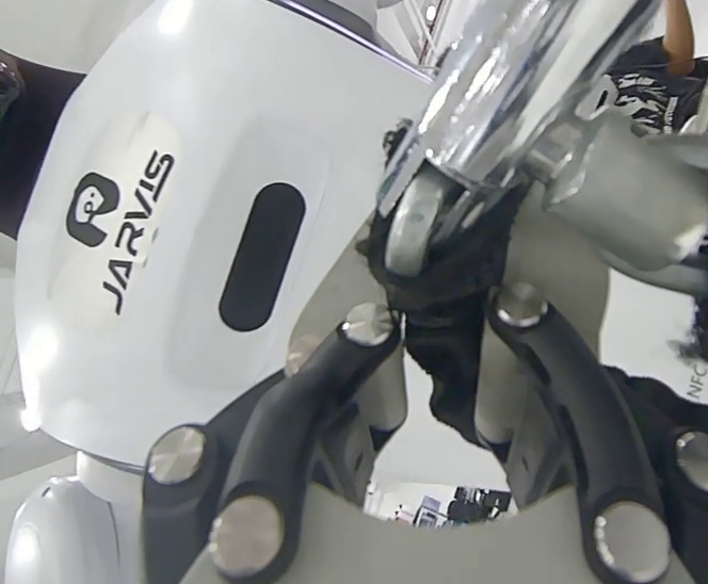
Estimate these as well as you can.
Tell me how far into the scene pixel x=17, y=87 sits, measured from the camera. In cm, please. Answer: Roughly 36.2 cm
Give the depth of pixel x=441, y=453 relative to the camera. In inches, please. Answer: Roughly 11.4 in
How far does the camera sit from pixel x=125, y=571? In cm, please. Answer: Roughly 34.8 cm
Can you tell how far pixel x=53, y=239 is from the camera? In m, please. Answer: Roughly 0.265 m
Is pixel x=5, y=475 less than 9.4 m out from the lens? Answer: Yes
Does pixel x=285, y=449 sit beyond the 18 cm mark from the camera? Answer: No
